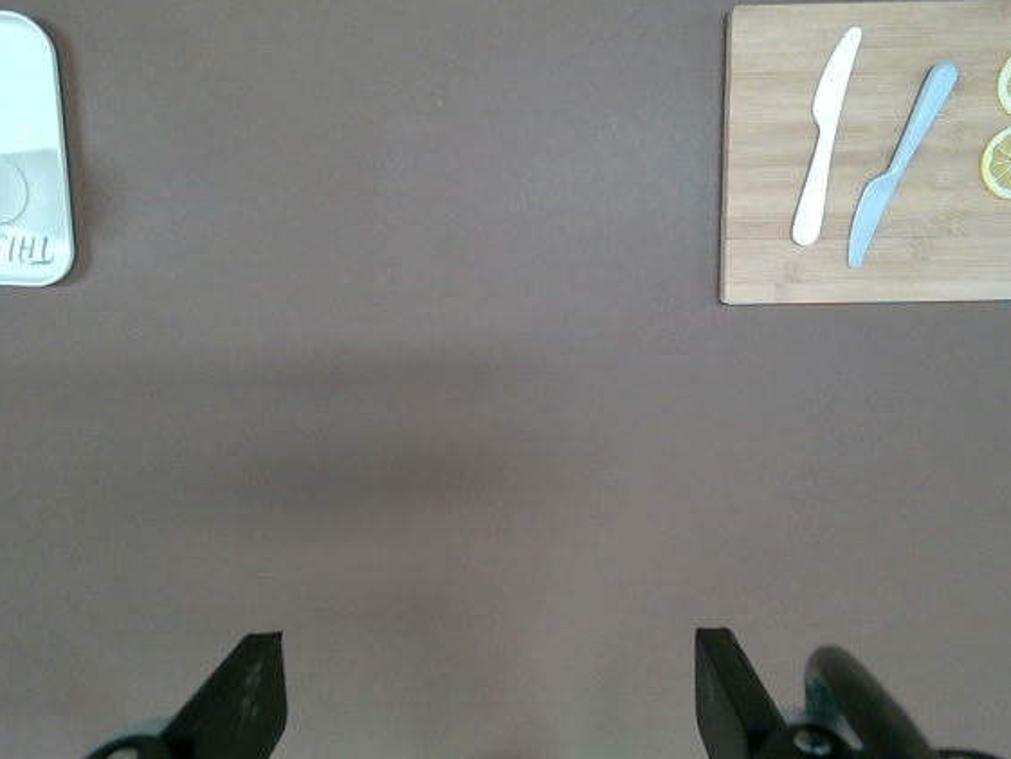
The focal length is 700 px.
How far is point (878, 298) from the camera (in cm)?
60.2
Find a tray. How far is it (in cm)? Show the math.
Position in the image: (18, 94)
Edges: (15, 13), (15, 285)
Apparent span = 285 - 13 = 272 px
Actual span ≈ 22.0 cm
Distance from the camera = focal length * actual span / apparent span = 700 * 22.0 / 272 = 56.6 cm
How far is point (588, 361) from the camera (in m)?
0.624
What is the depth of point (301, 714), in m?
0.693
